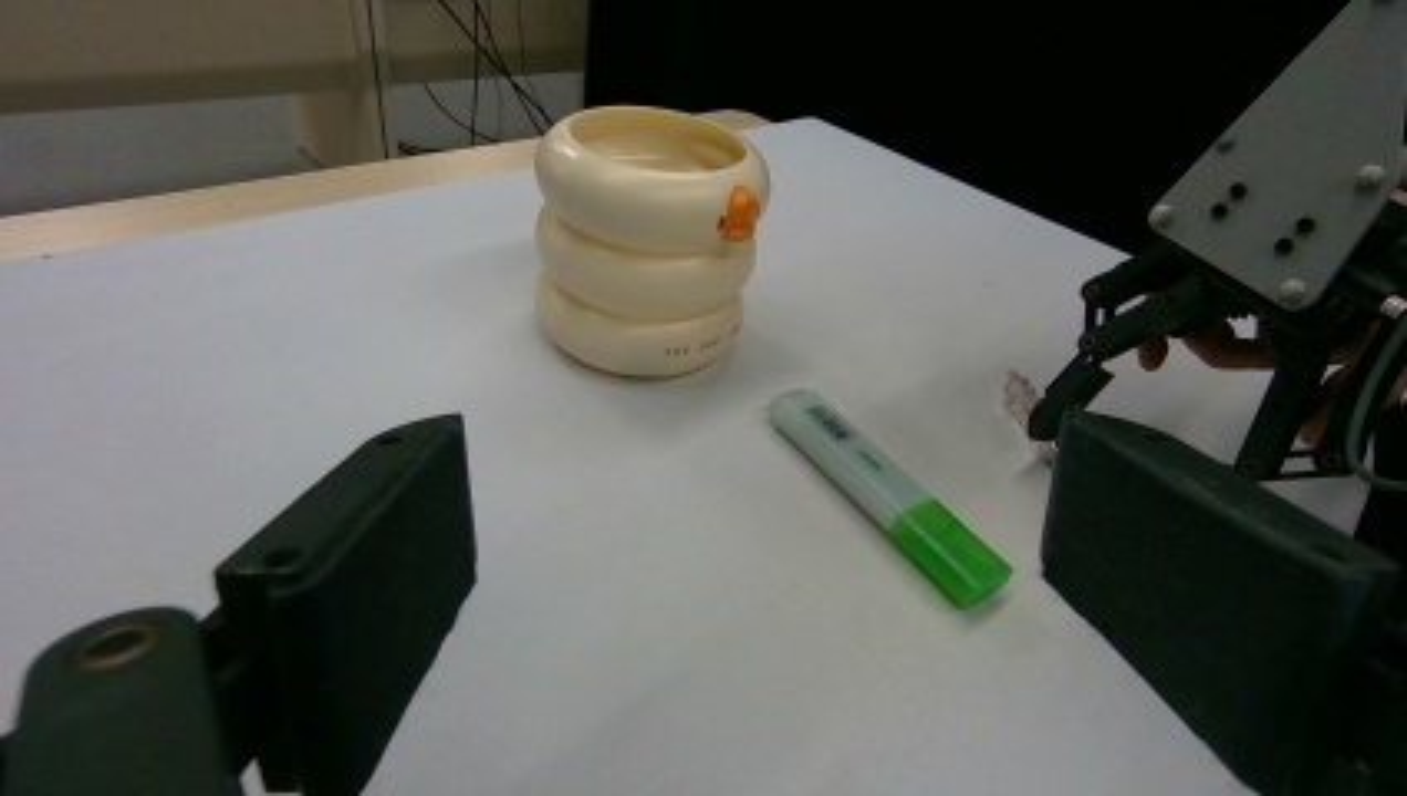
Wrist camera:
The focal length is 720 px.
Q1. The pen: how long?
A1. 11.7 cm

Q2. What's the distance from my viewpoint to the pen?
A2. 26.8 cm

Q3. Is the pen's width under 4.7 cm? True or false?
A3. true

